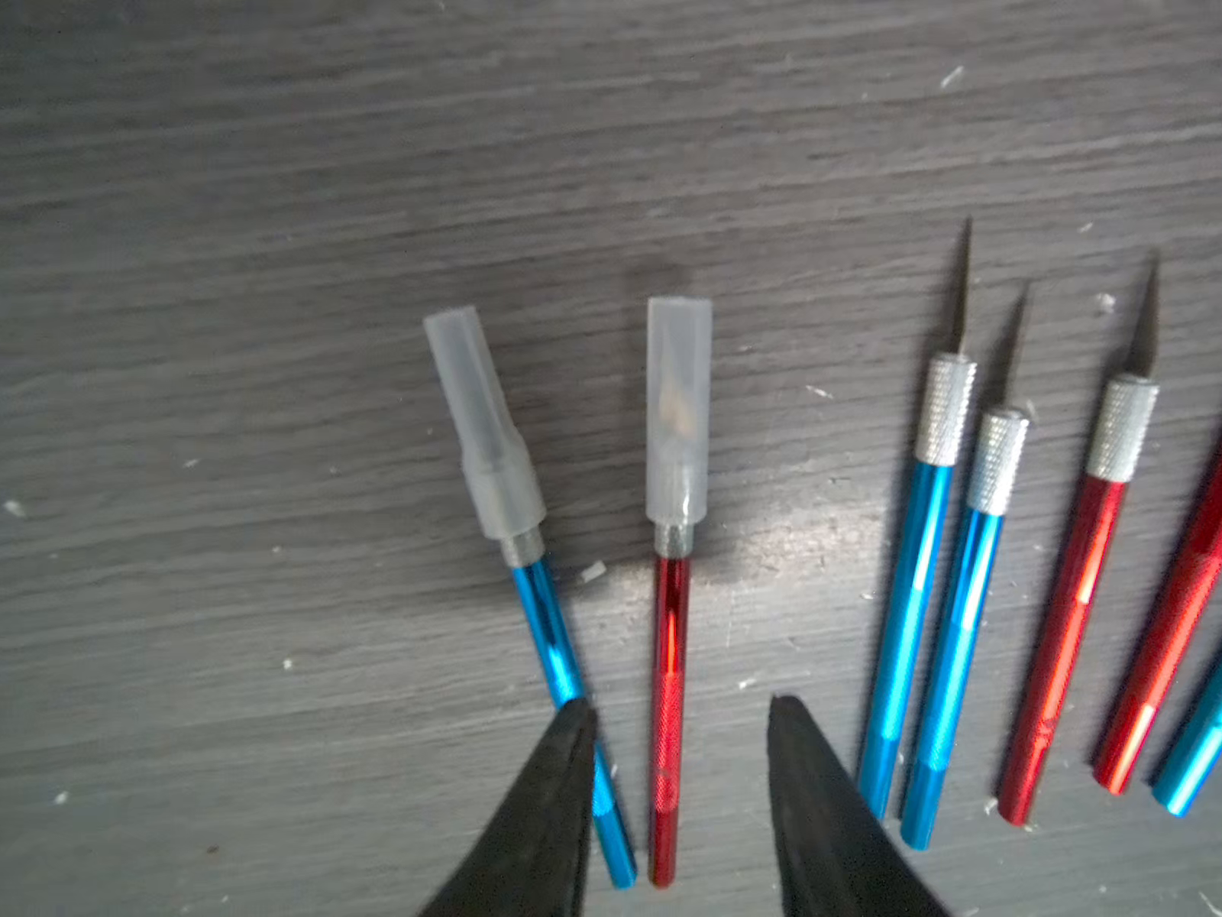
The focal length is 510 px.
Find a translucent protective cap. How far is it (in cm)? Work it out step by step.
Location: (493, 450)
Opposite edges: (445, 311), (519, 534)
Span in pixels = √((519 - 445)² + (534 - 311)²) = 235 px
Actual span ≈ 4.0 cm
Depth = focal length · actual span / span in pixels = 510 · 4.0 / 235 = 8.7 cm
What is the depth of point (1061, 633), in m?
0.12
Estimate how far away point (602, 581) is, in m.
0.11
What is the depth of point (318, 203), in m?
0.09
